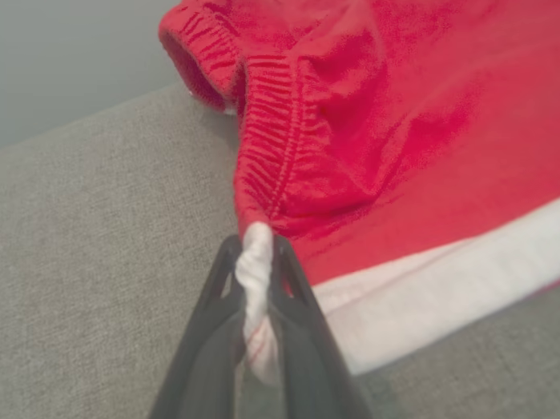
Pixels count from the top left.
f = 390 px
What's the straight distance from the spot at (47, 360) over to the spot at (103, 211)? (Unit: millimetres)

66 mm

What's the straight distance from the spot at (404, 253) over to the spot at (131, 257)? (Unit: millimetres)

107 mm

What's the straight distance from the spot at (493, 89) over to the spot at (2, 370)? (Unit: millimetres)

226 mm

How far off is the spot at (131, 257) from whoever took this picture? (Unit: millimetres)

160 mm

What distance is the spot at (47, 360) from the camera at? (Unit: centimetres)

13.8 cm

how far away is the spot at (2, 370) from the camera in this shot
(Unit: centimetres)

13.8 cm

